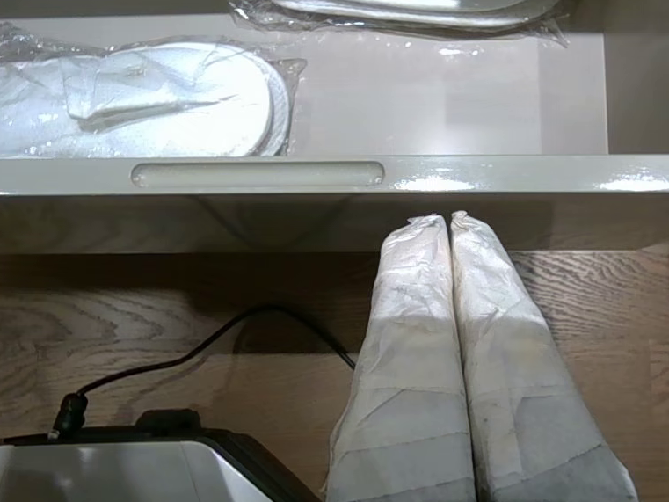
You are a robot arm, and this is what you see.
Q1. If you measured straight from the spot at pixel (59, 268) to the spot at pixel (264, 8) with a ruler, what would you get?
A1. 59.7 cm

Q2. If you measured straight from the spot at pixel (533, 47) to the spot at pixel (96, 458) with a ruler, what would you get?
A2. 58.7 cm

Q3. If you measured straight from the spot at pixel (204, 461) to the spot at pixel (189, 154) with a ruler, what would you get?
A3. 32.0 cm

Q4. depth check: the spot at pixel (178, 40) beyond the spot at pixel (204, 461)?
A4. No

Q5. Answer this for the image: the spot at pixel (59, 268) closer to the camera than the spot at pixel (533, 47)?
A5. No

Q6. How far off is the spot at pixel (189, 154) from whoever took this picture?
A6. 46.5 cm

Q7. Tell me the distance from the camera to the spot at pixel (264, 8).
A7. 50.7 cm

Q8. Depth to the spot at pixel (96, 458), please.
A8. 60.9 cm

